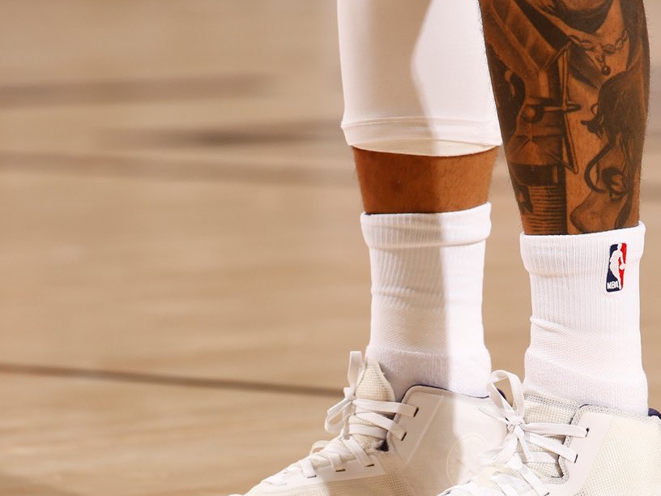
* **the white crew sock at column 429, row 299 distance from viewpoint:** 2.55 m
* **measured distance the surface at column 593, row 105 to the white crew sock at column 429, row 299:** 0.31 m
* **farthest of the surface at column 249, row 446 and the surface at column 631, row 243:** The surface at column 249, row 446
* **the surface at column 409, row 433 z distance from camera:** 2.51 m
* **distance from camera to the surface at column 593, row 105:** 2.31 m
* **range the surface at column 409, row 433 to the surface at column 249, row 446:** 0.50 m
